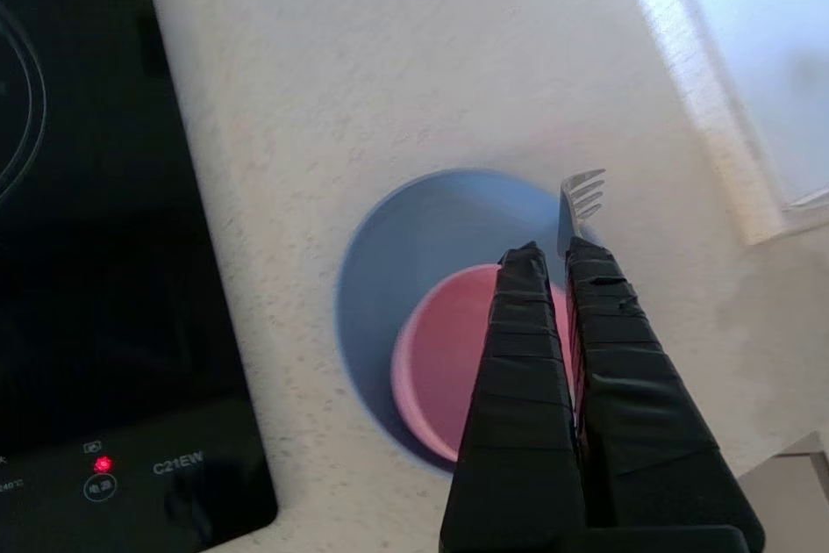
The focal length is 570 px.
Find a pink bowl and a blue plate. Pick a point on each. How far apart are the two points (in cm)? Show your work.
Pink bowl: at (444, 360), depth ≈ 29.8 cm
Blue plate: at (405, 254), depth ≈ 34.9 cm
Offset across the image ≈ 6.5 cm
Depth offset = 34.9 - 29.8 = 5.1 cm
Straight-line distance = √(offset across the image² + depth offset²) = √(6.5² + 5.1²) = 8.3 cm
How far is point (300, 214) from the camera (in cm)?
34.1
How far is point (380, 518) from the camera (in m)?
0.307
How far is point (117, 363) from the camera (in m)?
0.275
